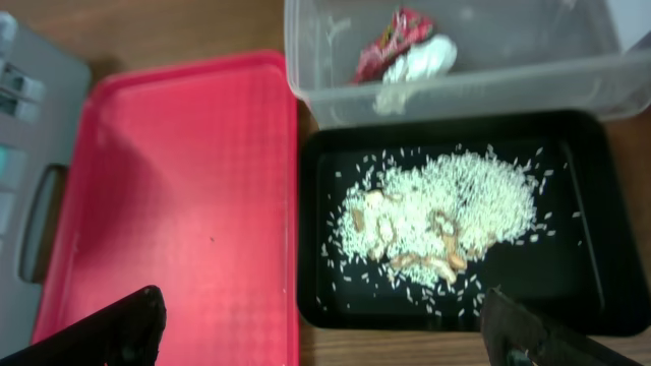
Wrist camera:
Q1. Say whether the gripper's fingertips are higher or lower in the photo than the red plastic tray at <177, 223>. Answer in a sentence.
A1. The gripper's fingertips are lower in the photo.

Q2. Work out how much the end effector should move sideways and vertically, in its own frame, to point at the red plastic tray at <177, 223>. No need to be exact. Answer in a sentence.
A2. It's 17 centimeters to the left and 13 centimeters down in the gripper's frame.

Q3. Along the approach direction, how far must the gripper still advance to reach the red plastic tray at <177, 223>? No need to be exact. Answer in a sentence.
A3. Along the gripper's pointing direction, the red plastic tray at <177, 223> lies ahead of the fingertips by 25 centimeters.

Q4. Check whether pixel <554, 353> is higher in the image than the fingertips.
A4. No.

